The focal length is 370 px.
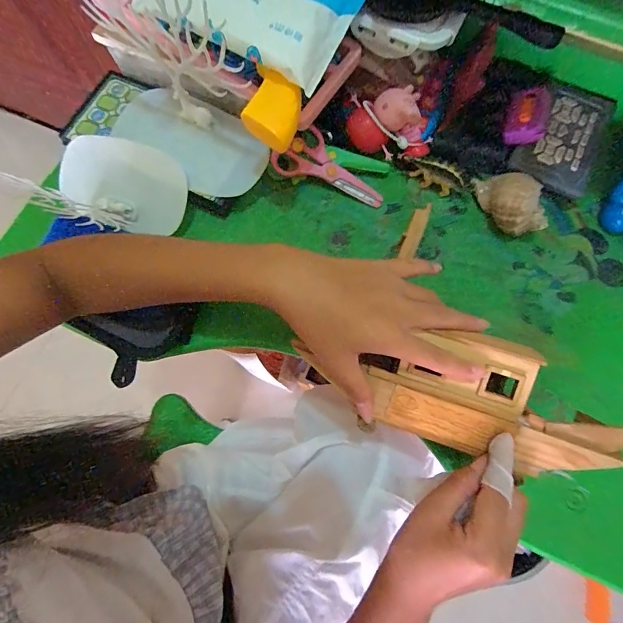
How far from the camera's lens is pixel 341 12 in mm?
304

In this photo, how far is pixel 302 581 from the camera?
0.375m

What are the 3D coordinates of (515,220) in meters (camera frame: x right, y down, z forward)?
(0.197, -0.087, 0.352)

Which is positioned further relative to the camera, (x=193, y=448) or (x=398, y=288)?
(x=193, y=448)

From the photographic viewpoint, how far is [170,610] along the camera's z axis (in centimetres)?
33.7

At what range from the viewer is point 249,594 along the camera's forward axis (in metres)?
0.378

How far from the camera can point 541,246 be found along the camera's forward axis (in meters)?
0.378

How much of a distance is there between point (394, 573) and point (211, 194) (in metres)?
0.357

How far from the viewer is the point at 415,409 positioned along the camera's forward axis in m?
0.275

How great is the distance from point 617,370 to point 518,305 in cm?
10.8

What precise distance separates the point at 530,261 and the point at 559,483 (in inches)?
8.18

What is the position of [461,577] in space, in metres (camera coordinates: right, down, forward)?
(0.096, 0.169, 0.238)

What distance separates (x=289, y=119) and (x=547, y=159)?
0.901ft

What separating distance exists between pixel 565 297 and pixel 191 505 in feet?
1.460

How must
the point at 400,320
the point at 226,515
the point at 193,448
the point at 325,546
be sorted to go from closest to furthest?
1. the point at 400,320
2. the point at 325,546
3. the point at 226,515
4. the point at 193,448

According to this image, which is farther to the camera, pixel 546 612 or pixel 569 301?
pixel 546 612

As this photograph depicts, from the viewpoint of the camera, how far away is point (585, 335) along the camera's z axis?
1.181ft

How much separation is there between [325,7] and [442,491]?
385 mm

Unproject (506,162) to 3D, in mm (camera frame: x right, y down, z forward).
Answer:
(205, -157, 384)

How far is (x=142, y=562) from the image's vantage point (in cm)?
34.4

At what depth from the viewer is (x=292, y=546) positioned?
37.5cm

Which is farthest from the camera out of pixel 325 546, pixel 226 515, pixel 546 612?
pixel 546 612

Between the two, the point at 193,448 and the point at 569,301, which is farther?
the point at 193,448
